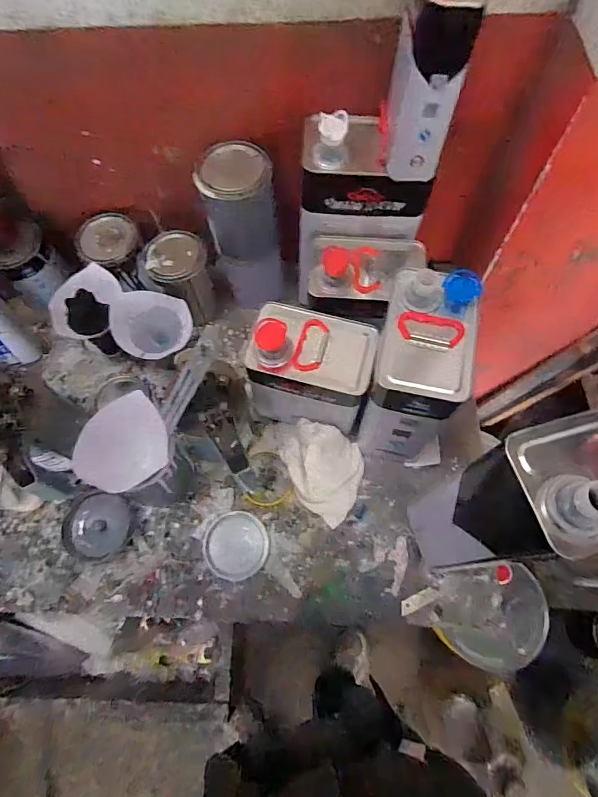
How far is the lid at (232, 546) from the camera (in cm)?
65.7
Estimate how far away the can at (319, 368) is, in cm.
64.4
